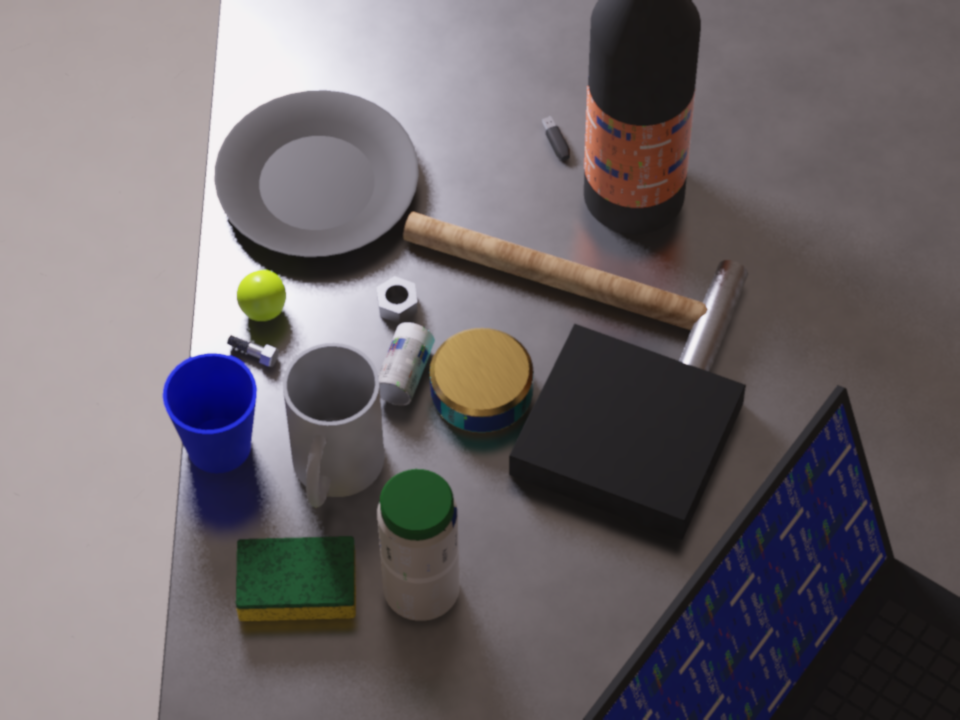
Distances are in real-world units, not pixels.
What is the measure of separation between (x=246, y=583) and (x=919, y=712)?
53.1cm

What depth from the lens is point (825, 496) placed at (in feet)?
6.929

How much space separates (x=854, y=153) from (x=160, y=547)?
0.998 meters

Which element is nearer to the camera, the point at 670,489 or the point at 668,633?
the point at 668,633

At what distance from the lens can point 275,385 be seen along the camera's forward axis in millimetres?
2332

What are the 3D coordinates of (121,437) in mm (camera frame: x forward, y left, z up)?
(3152, 401, -87)

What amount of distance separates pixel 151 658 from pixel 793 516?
1112 mm

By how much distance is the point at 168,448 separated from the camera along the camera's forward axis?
3144 mm

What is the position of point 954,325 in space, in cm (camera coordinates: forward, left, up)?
(235.8, -39.8, 2.9)

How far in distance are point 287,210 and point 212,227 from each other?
6.6 cm

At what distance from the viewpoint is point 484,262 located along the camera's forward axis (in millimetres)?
2379

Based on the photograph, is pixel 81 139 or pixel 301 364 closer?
pixel 301 364

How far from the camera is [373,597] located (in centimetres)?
222.8

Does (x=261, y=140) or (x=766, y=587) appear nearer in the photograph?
(x=766, y=587)

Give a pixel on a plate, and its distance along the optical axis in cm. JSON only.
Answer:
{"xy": [316, 173], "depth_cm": 244.1}

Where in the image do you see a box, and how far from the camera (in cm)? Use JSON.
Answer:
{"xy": [627, 430], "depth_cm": 227.0}

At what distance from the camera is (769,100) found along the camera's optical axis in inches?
97.79

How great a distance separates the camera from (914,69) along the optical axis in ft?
8.205

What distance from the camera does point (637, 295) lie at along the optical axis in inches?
92.42
